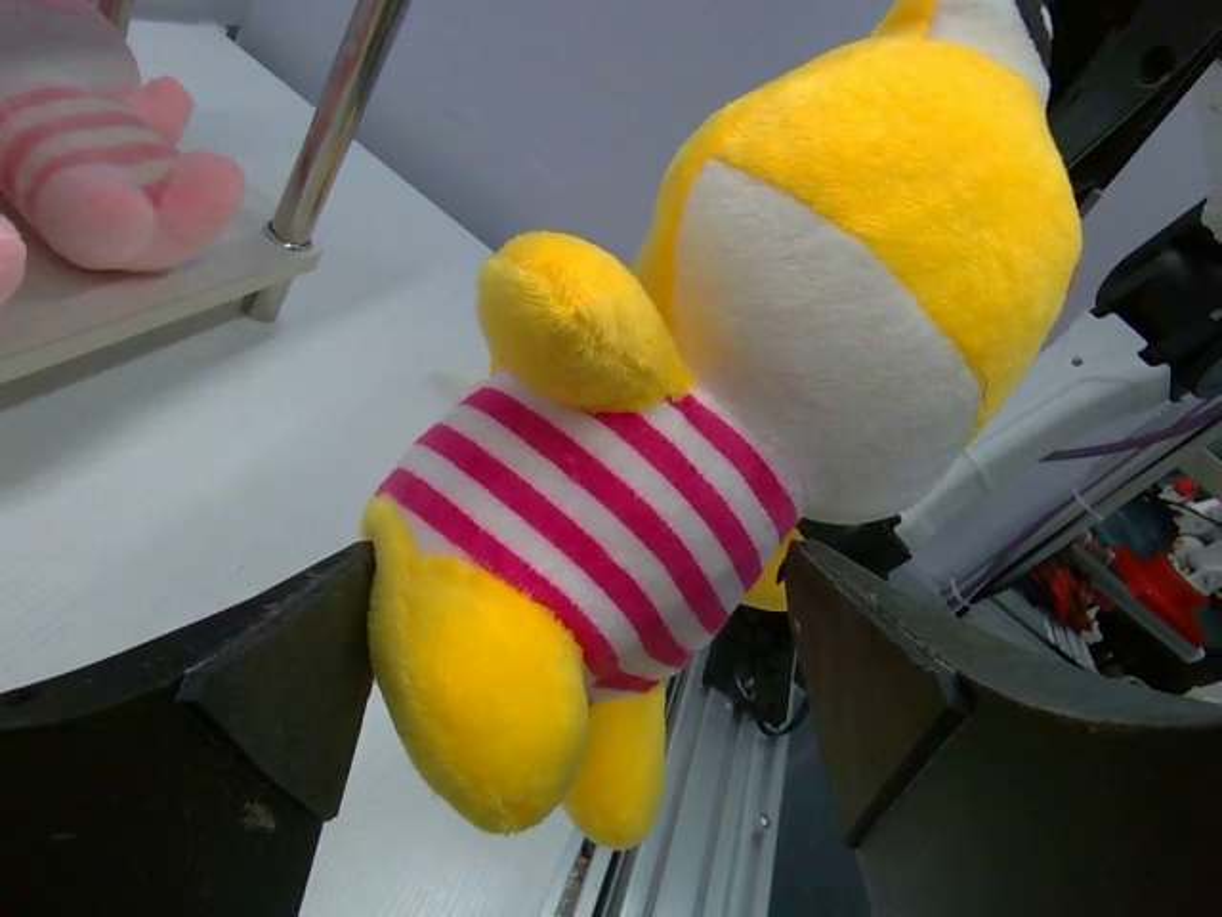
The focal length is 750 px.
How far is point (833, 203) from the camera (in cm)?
12.7
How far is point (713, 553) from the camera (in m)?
0.135
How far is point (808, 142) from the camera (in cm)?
12.8
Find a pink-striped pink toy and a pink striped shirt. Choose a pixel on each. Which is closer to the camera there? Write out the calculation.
Pink-striped pink toy: at (96, 172), depth ≈ 33.0 cm
Pink striped shirt: at (638, 524), depth ≈ 12.8 cm
Compare the depths: 12.8 < 33.0
Answer: pink striped shirt
